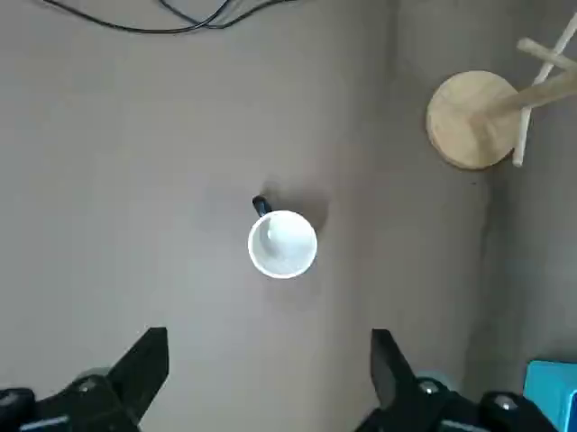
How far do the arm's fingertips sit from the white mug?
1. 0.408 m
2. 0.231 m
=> 1
